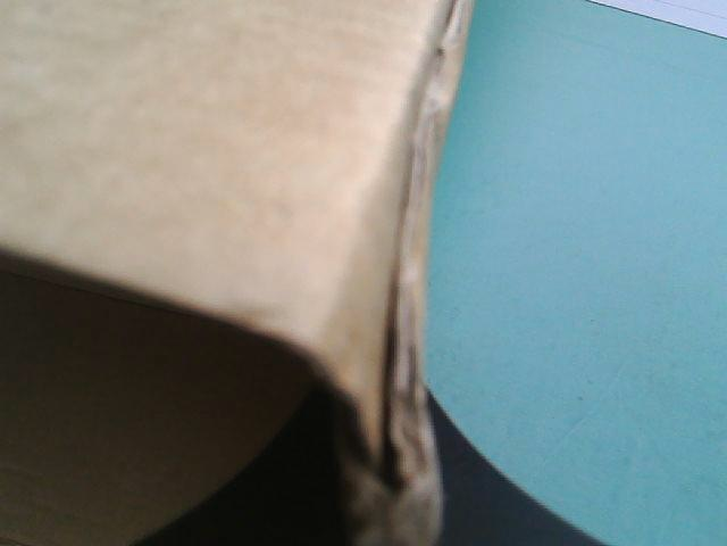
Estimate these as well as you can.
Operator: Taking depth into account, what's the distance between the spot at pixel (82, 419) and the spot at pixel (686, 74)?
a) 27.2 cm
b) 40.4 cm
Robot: b
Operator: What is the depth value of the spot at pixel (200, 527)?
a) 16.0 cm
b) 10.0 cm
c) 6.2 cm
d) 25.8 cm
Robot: c
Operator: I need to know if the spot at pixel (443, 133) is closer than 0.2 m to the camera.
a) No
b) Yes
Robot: a
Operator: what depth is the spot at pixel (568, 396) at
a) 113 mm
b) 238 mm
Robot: b
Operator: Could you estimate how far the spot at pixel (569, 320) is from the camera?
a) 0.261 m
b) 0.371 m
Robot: a
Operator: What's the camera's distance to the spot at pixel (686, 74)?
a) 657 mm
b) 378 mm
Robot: b
